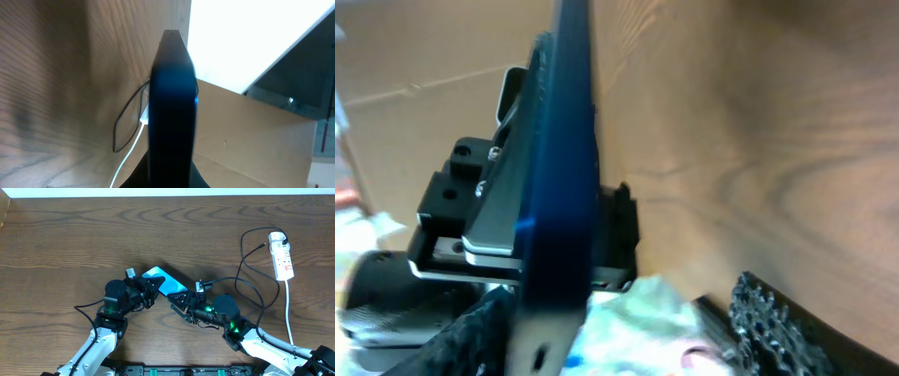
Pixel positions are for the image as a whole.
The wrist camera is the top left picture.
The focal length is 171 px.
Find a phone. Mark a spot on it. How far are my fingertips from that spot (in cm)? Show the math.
Where the fingertips would meet: pixel (167, 154), depth ≈ 9.5 cm
Phone: pixel (172, 104), depth ≈ 4.8 cm
Forward = object depth − fingertip depth = 4.8 − 9.5 = -4.7 cm
Right of the fingertips ≈ 0.2 cm
Down from the fingertips ≈ -3.1 cm
Straight-line distance = √(forward² + right² + down²) = √((-4.7)² + 0.2² + (-3.1)²) = 5.6 cm
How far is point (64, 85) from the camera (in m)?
0.202
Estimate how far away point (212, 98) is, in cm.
102.3
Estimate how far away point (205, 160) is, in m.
0.917
